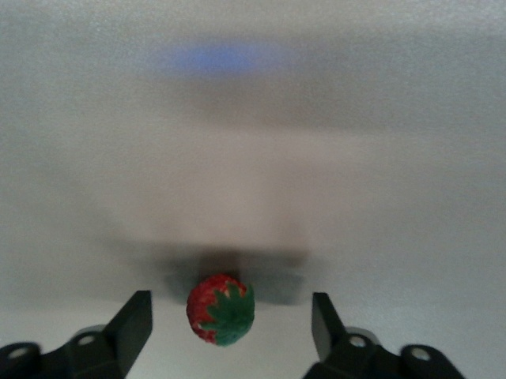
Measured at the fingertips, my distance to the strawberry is 29 mm.
